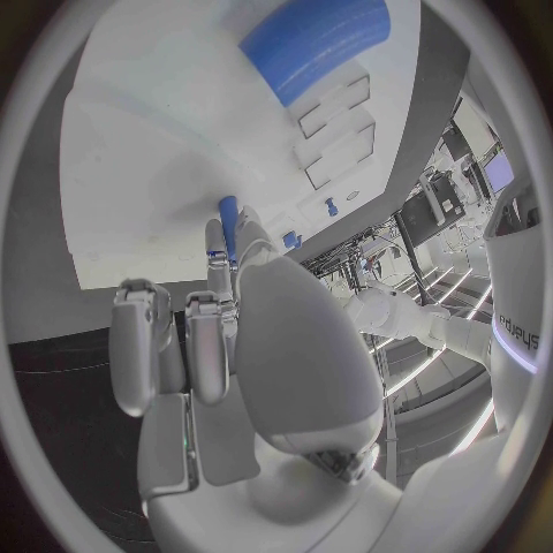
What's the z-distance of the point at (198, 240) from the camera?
175 millimetres
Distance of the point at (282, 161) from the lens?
125 millimetres
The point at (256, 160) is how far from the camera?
113 millimetres
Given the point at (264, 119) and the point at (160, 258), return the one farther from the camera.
the point at (160, 258)
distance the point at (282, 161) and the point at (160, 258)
169 millimetres
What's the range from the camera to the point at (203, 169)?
99 millimetres
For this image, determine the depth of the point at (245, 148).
99 millimetres
